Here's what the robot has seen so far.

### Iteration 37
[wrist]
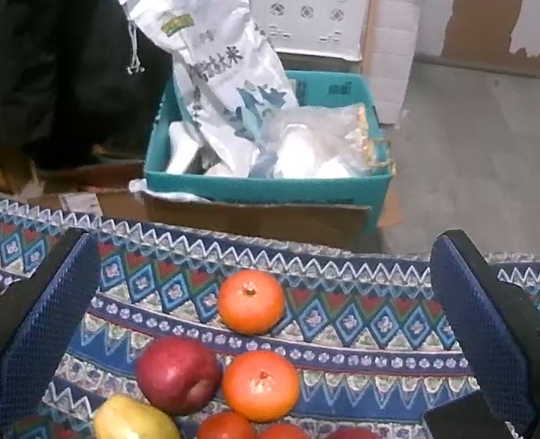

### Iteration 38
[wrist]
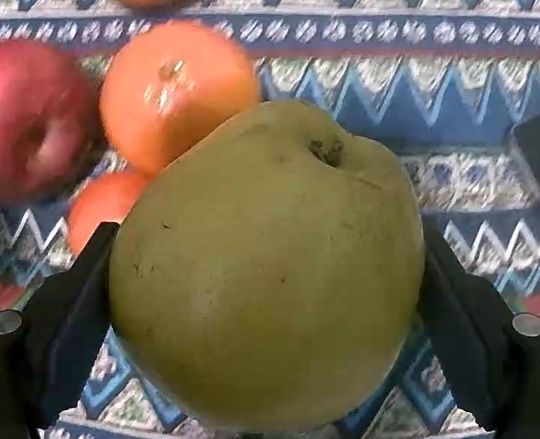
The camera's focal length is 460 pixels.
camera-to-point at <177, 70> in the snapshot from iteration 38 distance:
15.9 cm.
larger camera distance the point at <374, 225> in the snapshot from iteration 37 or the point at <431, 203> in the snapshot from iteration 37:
The point at <431, 203> in the snapshot from iteration 37.
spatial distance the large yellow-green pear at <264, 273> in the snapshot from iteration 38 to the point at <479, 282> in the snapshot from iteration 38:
4.5 cm.
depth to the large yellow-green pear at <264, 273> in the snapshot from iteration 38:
8.1 cm.
